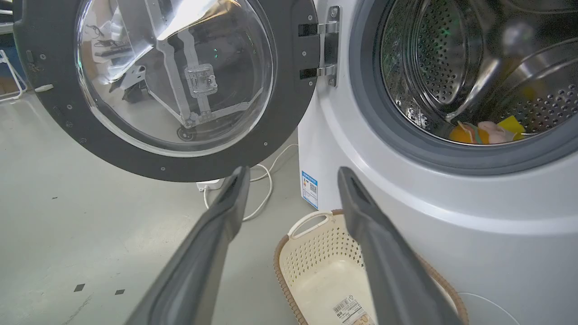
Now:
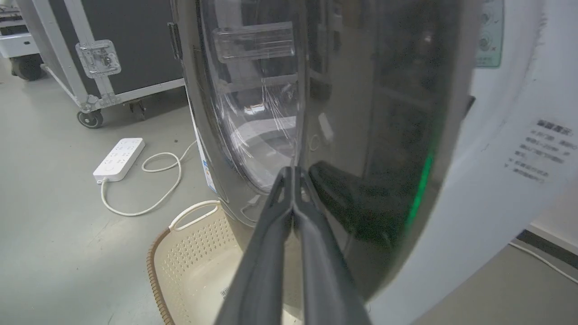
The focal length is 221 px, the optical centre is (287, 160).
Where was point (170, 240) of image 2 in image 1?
[287, 248]
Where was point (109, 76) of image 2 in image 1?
[208, 96]
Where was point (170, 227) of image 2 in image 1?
[289, 235]
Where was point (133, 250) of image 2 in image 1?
[239, 256]
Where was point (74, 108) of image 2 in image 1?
[174, 124]
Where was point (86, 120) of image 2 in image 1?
[184, 135]
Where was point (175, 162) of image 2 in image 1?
[265, 173]
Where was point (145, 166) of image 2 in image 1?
hidden
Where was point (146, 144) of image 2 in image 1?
hidden
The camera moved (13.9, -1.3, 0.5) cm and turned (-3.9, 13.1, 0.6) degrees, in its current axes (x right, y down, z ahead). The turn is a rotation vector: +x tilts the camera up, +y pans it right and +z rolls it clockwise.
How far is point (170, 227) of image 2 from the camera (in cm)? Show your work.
Same point in image 1: (289, 235)
Lens distortion: small
With the camera's turn undone = (289, 235) rotated by (3.9, -13.1, -0.6) degrees = (239, 220)
Shift in x = 239 - 170 = 69 px
Pixels from centre = 239 - 287 = -48 px
Depth = (focal length * move right - pixels from centre * move ahead) / shift = (221 * 13.9 - (-48) * 0.5) / 69 = (3071.9 - (-24)) / 69 = 3095.9 / 69 = 44.9 cm
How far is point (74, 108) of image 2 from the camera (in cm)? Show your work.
Same point in image 1: (174, 124)
Lens distortion: too large to triangulate
Estimated depth ~ 118.9 cm
